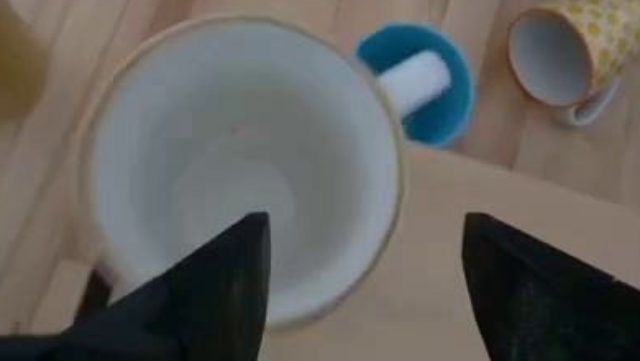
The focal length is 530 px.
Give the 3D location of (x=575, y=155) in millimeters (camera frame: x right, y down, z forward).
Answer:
(218, -22, 448)

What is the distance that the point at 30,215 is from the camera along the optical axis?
38.1cm

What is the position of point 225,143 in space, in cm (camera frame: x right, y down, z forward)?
(-2.9, -1.2, 16.5)

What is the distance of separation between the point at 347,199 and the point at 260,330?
2.76 inches

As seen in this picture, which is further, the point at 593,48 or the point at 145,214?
the point at 593,48

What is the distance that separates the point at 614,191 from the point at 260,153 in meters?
0.392

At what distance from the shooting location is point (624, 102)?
1.510 feet

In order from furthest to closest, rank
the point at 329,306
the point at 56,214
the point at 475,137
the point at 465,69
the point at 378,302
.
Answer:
1. the point at 475,137
2. the point at 56,214
3. the point at 465,69
4. the point at 378,302
5. the point at 329,306

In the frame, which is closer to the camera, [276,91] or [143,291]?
[143,291]

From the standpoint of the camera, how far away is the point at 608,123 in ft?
1.495

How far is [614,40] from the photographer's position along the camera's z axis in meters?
0.384

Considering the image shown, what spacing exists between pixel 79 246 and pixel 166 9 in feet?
0.622

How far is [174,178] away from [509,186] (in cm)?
19.2

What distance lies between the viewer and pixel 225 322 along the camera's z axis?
75 millimetres

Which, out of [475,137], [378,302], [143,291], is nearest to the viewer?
[143,291]

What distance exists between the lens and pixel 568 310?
0.229 ft

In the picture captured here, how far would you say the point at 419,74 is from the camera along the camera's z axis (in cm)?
18.1

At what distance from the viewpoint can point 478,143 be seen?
435mm

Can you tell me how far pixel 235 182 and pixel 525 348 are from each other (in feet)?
0.345

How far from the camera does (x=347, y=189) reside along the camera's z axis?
0.160m

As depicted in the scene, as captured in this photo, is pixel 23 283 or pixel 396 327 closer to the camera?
pixel 396 327

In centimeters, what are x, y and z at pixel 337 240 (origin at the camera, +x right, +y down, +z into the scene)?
(0.5, 1.8, 16.0)

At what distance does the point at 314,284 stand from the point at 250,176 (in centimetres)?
3.9
